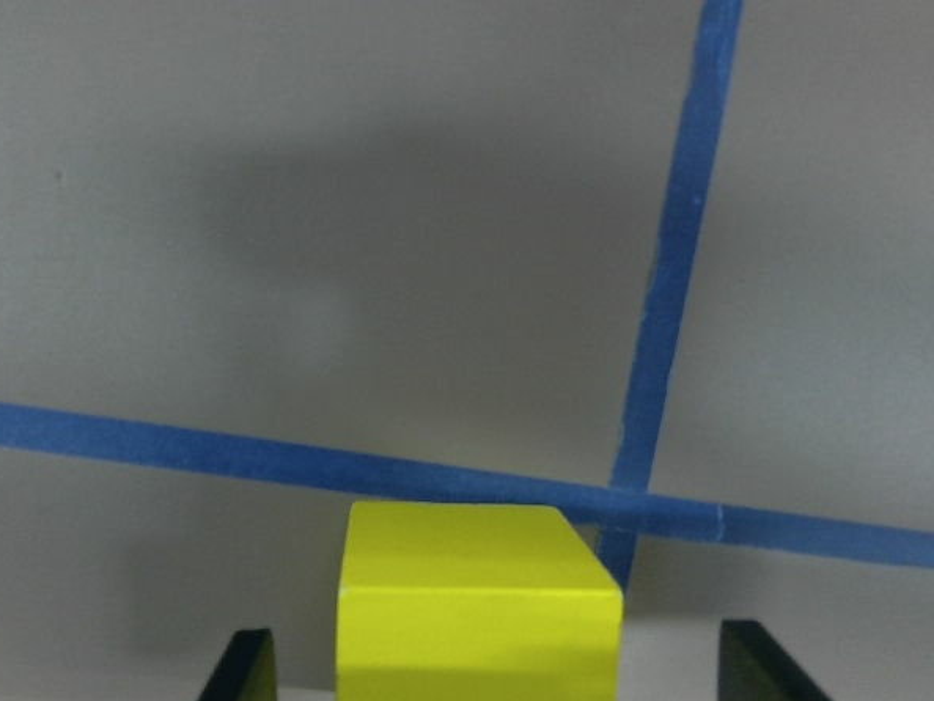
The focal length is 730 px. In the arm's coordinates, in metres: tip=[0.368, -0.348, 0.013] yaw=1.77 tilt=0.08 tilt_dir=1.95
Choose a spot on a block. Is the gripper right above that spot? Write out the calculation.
Block: at (477, 627)
Spot straight below the gripper: (491, 641)
Error right in the picture ≈ -0.007 m
Error up in the picture ≈ 0.020 m
Picture right, in the arm's axes = (cos(yaw), sin(yaw)) = (cos(1.77), sin(1.77)) = (-0.198, 0.980)
Picture up, in the arm's axes = (-sin(yaw), cos(yaw)) = (-0.980, -0.198)
Move = error right · picture right + error up · picture up = -0.007 · (-0.198, 0.980) + 0.020 · (-0.980, -0.198) = (-0.018, -0.011) m
Target = tip + move = (0.368, -0.348) + (-0.018, -0.011) = (0.350, -0.359) m
Distance to move = √((-0.018)² + (-0.011)²) = 0.021 m
Lined up (within 0.02 m)? 0.021 ≥ 0.02, so no
